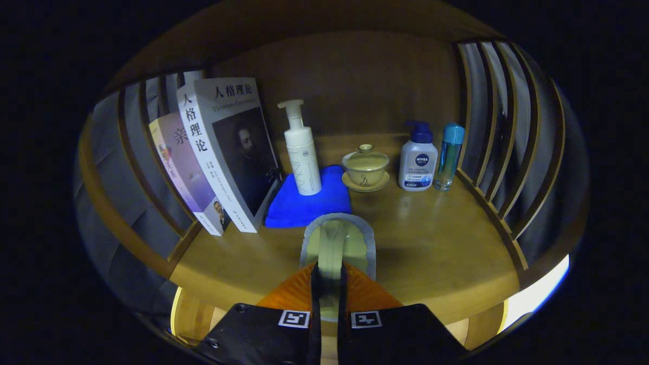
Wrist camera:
Q: What's the as-the-crow-flies distance from the teal cap at (454, 134) to the dark blue pump at (421, 133)?
[a] 36 mm
[b] 60 mm
A: [b] 60 mm
Q: Tell me which of the white pump bottle at (301, 151) and the saucer at (353, 184) sits nearer to the lens.
[a] the saucer
[b] the white pump bottle
A: [b] the white pump bottle
Q: Could you estimate how far the spot at pixel (374, 235) is from the camera?
[a] 643 mm
[b] 454 mm
[c] 227 mm
[d] 321 mm
A: [c] 227 mm
Q: How much distance separates the camera from the spot at pixel (338, 67)?
[a] 389 mm
[b] 257 mm
A: [b] 257 mm
Q: Check: the counter at (432, 247) nearer than 130 mm to camera?
[a] No
[b] Yes
A: [a] No
Q: What's the camera's distance to the dark blue pump at (421, 133)?
[a] 698 mm
[b] 235 mm
[c] 405 mm
[d] 1203 mm
A: [b] 235 mm
Q: The spot at pixel (426, 236) or the folded blue cloth at (302, 206): which one is farther away from the camera?
[a] the folded blue cloth at (302, 206)
[b] the spot at pixel (426, 236)
A: [a] the folded blue cloth at (302, 206)
